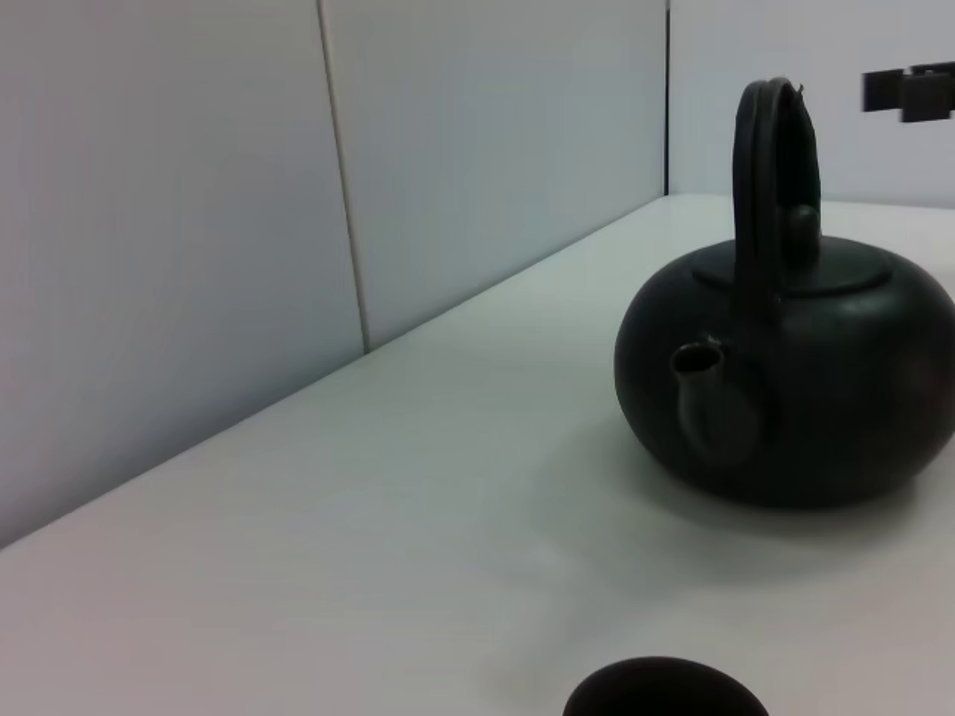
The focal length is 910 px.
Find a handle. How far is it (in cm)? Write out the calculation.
Pixel: (773, 234)
Edge pixels: (773, 79), (779, 303)
Size in pixels = √((779 - 773)² + (303 - 79)²) = 224 px
Physical size ≈ 8.1 cm
Distance = focal length · physical size / size in pixels = 910 · 8.1 / 224 = 32.9 cm
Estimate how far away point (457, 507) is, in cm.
37.6
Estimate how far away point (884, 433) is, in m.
0.318
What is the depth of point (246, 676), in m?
0.296
